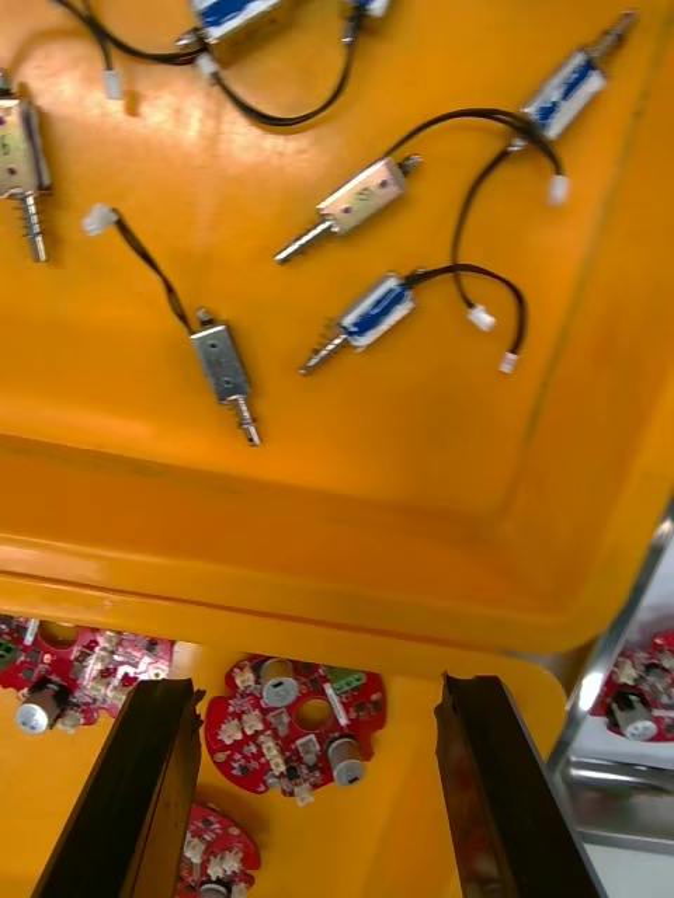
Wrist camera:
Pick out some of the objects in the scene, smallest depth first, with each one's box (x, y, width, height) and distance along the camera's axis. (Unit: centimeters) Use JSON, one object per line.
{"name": "small metal solenoid", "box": [275, 156, 146, 108], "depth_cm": 19.1}
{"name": "small metal solenoid", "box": [299, 274, 117, 102], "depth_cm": 20.7}
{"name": "small metal solenoid", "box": [191, 309, 70, 137], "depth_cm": 21.2}
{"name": "yellow plastic tray", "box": [0, 0, 674, 651], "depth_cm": 24.6}
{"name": "red circuit board", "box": [0, 616, 173, 115], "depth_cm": 25.2}
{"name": "red circuit board", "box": [205, 655, 181, 150], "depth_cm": 27.0}
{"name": "red circuit board", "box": [177, 804, 84, 94], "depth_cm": 29.0}
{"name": "yellow plastic tray", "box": [0, 612, 564, 286], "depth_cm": 30.4}

